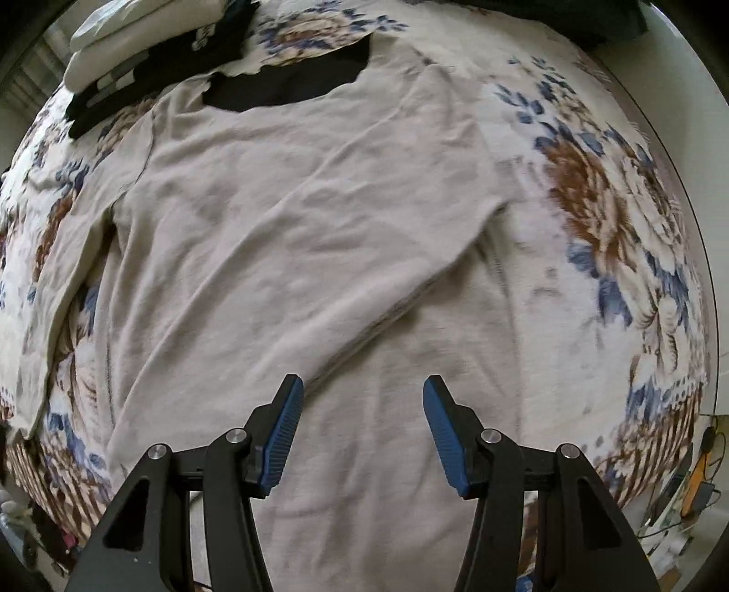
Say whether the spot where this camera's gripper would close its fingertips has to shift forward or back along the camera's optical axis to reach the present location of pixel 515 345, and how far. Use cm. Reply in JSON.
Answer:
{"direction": "forward", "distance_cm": 2.4}

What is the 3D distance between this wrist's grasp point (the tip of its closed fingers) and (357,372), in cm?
1.5

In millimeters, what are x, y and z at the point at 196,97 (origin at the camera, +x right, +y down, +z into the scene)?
(-162, -200, 176)

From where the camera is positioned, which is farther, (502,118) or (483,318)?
(502,118)

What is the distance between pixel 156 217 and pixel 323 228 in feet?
0.421

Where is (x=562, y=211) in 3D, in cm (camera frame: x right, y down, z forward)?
(15.8, -7.5, 17.4)

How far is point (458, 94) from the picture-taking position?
185 mm

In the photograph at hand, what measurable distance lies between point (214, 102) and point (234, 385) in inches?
9.48

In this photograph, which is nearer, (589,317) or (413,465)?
(413,465)

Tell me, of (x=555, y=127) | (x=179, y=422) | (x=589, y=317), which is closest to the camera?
(x=179, y=422)

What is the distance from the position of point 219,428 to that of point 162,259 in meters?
0.114

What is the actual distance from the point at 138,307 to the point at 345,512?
0.182m

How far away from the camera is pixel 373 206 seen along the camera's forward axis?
155 millimetres

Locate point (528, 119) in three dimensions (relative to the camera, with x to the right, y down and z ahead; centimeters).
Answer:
(15.5, -17.6, 18.7)

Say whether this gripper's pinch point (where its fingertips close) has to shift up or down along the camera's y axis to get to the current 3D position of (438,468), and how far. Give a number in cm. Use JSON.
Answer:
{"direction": "down", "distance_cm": 5.6}

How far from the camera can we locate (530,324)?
0.516 feet

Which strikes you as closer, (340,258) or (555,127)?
(340,258)

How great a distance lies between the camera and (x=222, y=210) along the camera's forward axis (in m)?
0.158

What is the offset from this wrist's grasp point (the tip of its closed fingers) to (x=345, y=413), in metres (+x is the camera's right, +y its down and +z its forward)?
(-0.011, 0.020, 0.011)

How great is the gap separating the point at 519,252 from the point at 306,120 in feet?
0.587

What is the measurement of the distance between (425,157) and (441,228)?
58 millimetres

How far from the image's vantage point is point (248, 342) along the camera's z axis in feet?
0.467

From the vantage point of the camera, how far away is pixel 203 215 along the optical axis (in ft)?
0.515

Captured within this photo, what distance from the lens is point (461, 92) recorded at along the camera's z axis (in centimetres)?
18.6

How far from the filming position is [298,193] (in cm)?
15.6

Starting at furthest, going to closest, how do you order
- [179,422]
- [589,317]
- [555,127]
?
1. [555,127]
2. [589,317]
3. [179,422]

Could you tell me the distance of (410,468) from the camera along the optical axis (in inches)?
5.31
